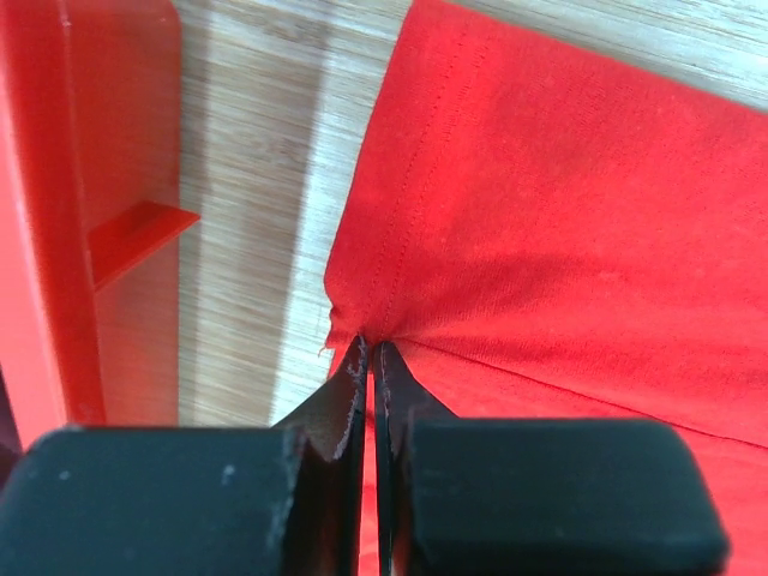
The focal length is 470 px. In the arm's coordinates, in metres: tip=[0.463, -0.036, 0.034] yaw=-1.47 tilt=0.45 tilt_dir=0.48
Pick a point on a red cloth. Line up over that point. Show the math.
Red cloth: at (553, 237)
Spot straight below the gripper: (380, 330)
Error right in the picture: about 0.051 m
Error up in the picture: about 0.037 m
Picture right, in the arm's axes = (cos(yaw), sin(yaw)) = (cos(-1.47), sin(-1.47)) = (0.101, -0.995)
Picture up, in the arm's axes = (-sin(yaw), cos(yaw)) = (0.995, 0.101)
Move = error right * picture right + error up * picture up = 0.051 * (0.101, -0.995) + 0.037 * (0.995, 0.101) = (0.042, -0.047) m
Goal = tip + move = (0.463, -0.036) + (0.042, -0.047) = (0.505, -0.083) m
Distance to move = sqrt(0.042^2 + (-0.047)^2) = 0.063 m
Lined up before the move (within 0.02 m)? 0.063 >= 0.02, so no
